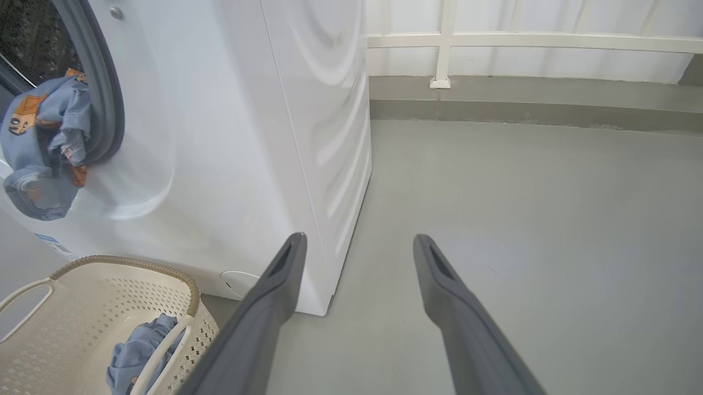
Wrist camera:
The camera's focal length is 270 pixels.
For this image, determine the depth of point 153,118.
23.4cm
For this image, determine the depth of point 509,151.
74.2cm
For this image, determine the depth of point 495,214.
57.0cm
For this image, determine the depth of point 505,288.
44.1cm
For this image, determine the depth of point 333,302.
45.2cm
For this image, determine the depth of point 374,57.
95.1cm
